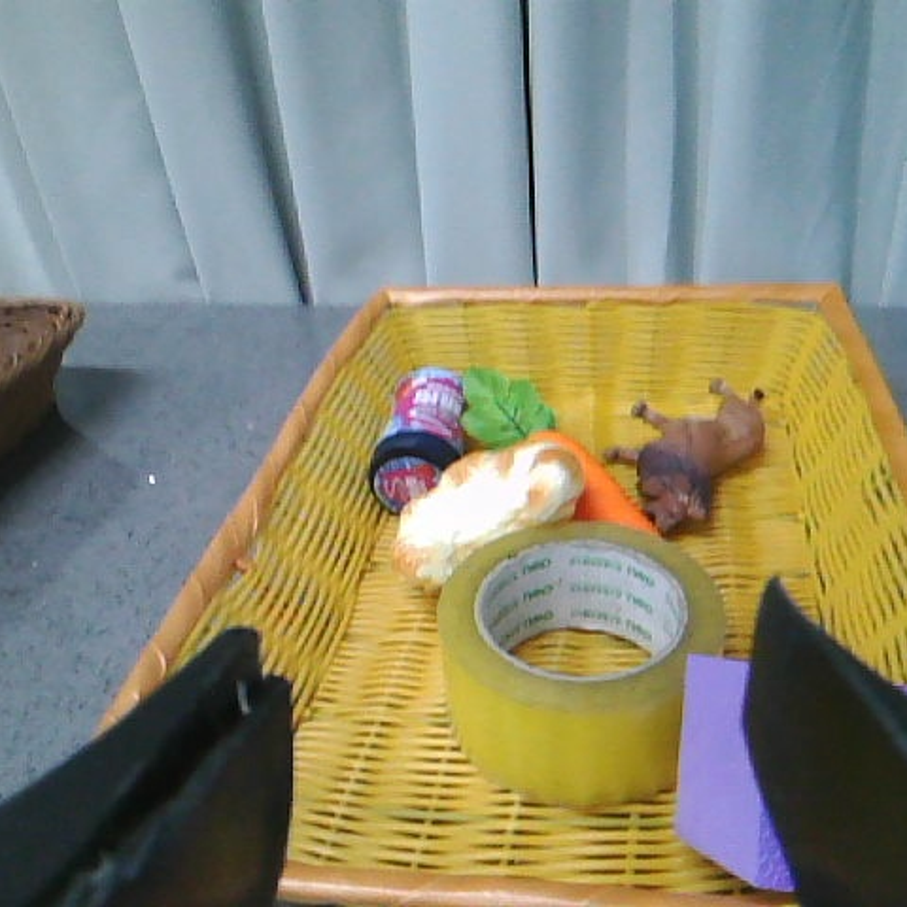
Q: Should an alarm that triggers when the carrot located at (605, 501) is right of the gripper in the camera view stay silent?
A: no
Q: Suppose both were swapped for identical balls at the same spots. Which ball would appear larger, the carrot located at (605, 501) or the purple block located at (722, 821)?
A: the purple block
